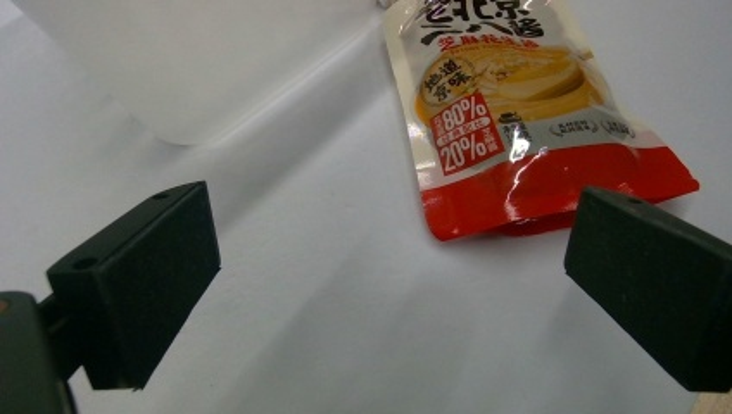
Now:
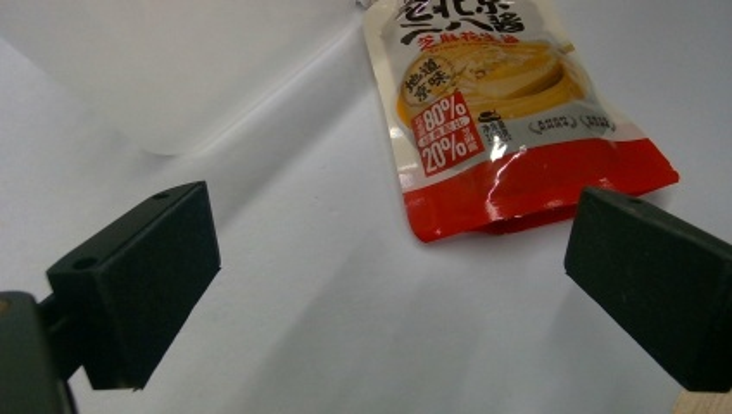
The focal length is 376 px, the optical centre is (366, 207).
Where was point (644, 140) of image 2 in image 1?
[664, 148]
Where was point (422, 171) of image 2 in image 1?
[440, 170]
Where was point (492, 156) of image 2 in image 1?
[512, 156]
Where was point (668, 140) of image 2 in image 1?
[687, 149]
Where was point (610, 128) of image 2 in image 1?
[629, 135]
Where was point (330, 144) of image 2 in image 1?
[347, 140]
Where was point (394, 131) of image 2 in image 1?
[412, 130]
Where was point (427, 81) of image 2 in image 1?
[447, 81]
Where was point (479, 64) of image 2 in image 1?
[499, 66]
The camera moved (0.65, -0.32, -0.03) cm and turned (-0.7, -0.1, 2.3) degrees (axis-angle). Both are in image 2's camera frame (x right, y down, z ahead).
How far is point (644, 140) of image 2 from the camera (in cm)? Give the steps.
Same point in image 1: (664, 148)
Lens distortion: small
Without the rotation = (664, 148) rotated by (0.7, 0.1, -2.3) degrees = (663, 131)
Disparity in x = 663 - 644 = 19 px
Pixels from centre = 663 - 366 = 297 px
Depth = (focal length · move right - pixels from centre · move ahead) / disparity = (376 · 0.65 - 297 · (-0.03)) / 19 = (244.4 - (-8.91)) / 19 = 253.31 / 19 = 13.3 cm
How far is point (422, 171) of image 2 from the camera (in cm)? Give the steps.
Same point in image 1: (440, 170)
Lens distortion: small
Without the rotation = (440, 170) rotated by (0.7, 0.1, -2.3) degrees = (439, 162)
Disparity in x = 439 - 422 = 17 px
Pixels from centre = 439 - 366 = 73 px
Depth = (focal length · move right - pixels from centre · move ahead) / disparity = (376 · 0.65 - 73 · (-0.03)) / 17 = (244.4 - (-2.19)) / 17 = 246.59 / 17 = 14.5 cm
